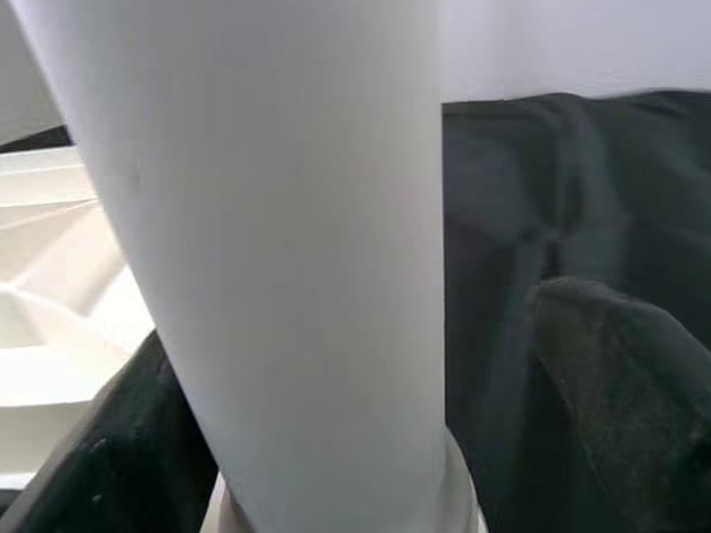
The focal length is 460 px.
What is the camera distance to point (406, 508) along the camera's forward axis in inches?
2.65

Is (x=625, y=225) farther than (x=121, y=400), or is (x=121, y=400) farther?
(x=625, y=225)

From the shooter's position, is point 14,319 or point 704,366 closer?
point 704,366

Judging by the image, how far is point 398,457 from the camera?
63mm

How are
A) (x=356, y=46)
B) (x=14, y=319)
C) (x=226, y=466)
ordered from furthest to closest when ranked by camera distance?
(x=14, y=319) → (x=226, y=466) → (x=356, y=46)

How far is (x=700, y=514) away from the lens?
0.186ft

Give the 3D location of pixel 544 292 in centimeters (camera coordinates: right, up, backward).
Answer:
(3.9, -0.5, -9.3)

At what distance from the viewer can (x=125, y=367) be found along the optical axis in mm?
67

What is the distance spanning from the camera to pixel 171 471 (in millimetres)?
61

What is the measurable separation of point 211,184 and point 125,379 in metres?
0.033

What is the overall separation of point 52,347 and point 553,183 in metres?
0.303

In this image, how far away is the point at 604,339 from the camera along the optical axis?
0.234 ft

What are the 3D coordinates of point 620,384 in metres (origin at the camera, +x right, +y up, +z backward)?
(0.039, -0.017, -0.067)

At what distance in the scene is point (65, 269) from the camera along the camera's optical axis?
0.253 metres

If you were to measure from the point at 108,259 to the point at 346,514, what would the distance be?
0.246 metres

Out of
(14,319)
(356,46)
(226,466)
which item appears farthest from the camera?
(14,319)

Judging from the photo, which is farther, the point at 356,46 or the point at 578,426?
the point at 578,426

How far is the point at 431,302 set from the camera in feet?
0.200

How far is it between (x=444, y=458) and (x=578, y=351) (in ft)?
0.096

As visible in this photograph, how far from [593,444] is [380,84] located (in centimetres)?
6.5

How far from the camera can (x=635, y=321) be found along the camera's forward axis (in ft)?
0.228

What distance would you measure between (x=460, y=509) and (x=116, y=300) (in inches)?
8.39

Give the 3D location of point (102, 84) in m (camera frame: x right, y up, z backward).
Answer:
(-0.026, 0.019, -0.047)
